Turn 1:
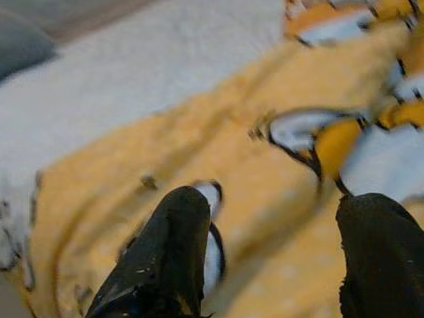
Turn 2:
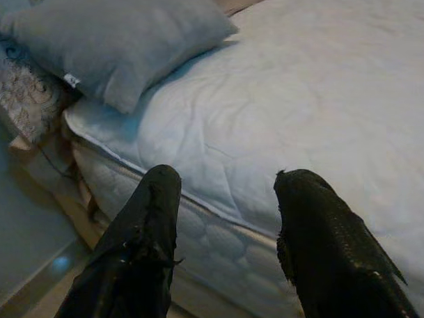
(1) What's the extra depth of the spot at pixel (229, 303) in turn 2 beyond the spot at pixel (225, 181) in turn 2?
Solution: Approximately 0.181 m
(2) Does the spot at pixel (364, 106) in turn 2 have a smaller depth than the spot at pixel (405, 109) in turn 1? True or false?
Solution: False
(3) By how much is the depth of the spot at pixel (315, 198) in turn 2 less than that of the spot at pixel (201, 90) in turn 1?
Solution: 0.565 m
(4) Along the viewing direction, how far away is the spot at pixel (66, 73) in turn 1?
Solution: Approximately 0.980 m
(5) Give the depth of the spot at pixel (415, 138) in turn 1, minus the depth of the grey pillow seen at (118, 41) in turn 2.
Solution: -0.096 m
